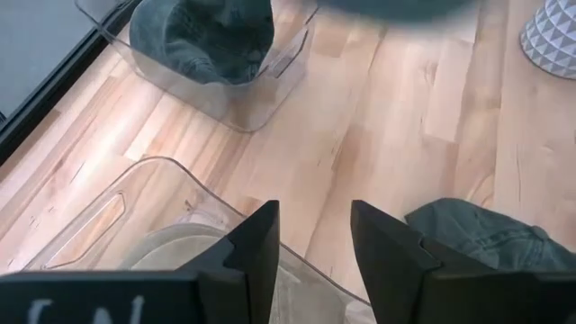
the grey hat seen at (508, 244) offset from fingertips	right: 203 mm, down: 114 mm, forward: 143 mm
